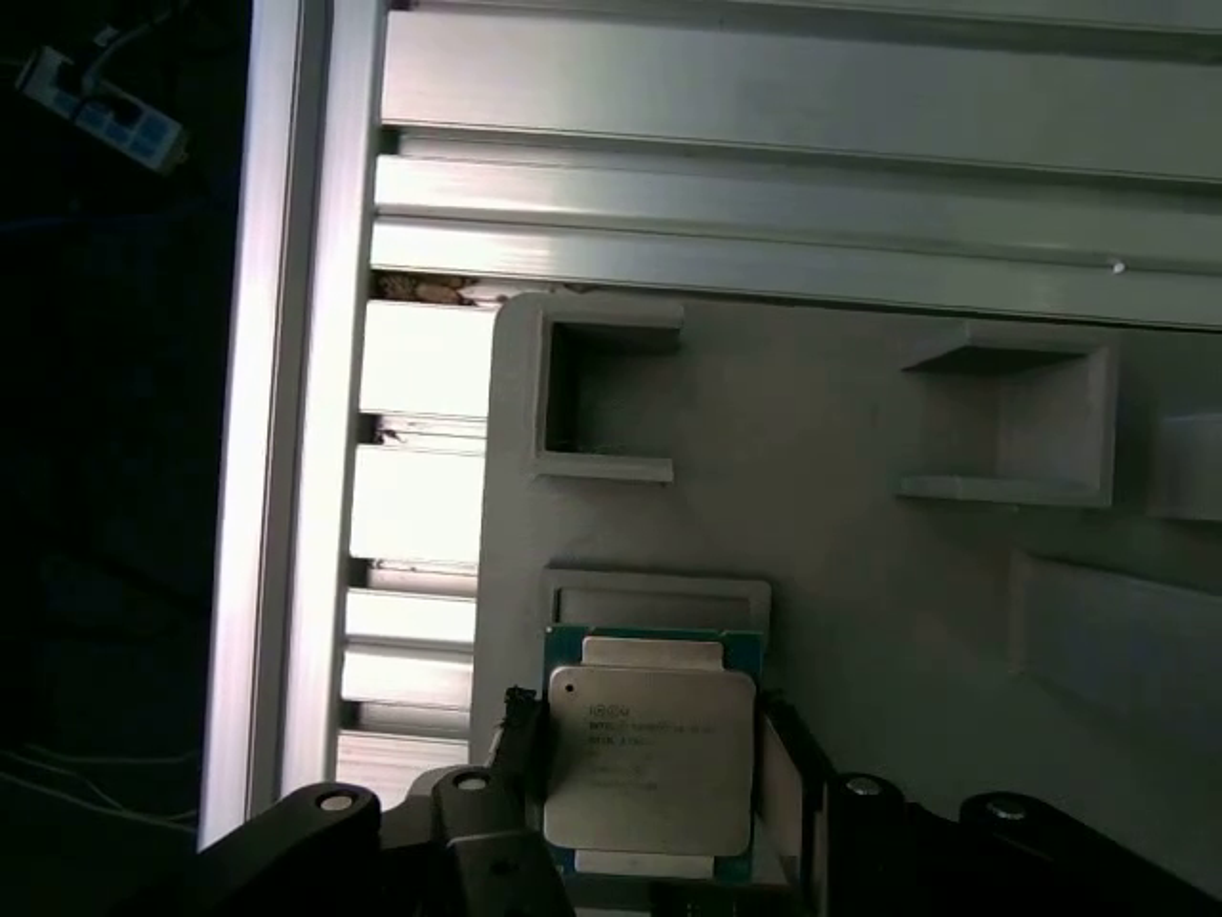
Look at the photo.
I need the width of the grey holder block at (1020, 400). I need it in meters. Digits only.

0.047

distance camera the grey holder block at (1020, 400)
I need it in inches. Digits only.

7.4

